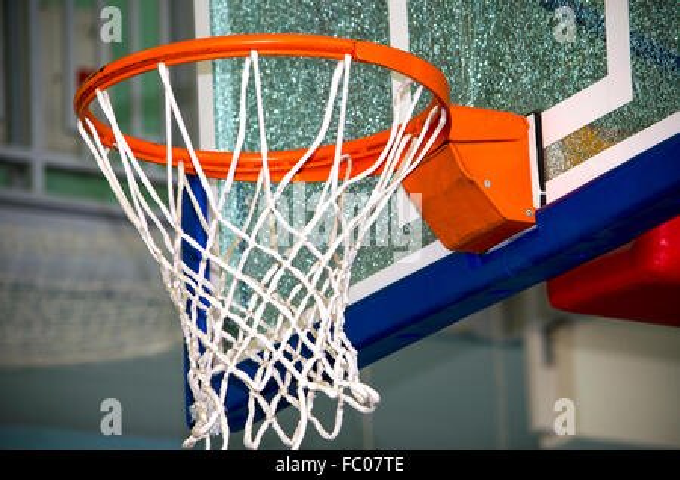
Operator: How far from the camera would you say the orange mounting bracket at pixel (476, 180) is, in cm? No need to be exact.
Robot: 202 cm
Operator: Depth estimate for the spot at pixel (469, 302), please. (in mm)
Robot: 2126 mm
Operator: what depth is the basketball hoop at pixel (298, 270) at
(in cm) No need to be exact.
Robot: 191 cm
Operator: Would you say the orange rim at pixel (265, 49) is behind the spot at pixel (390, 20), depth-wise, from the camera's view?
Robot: Nope
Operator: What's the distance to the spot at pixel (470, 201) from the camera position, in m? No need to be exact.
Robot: 2.04 m
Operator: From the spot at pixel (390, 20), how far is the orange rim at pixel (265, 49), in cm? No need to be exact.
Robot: 40 cm
